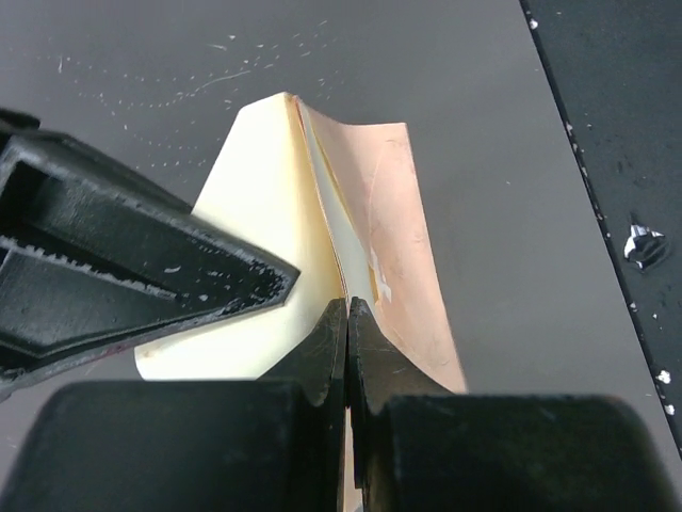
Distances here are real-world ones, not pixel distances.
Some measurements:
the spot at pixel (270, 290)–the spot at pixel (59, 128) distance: 0.32 metres
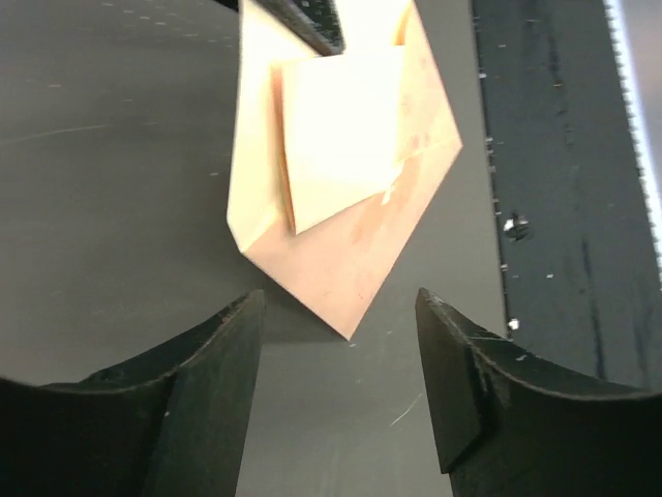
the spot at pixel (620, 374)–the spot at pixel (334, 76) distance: 0.26 metres
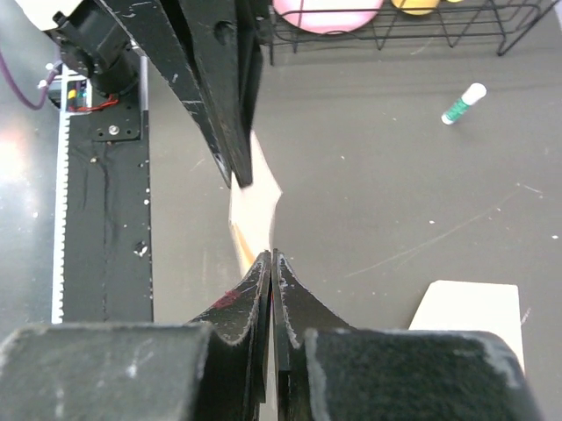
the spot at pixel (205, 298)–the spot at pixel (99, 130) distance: 0.29 metres
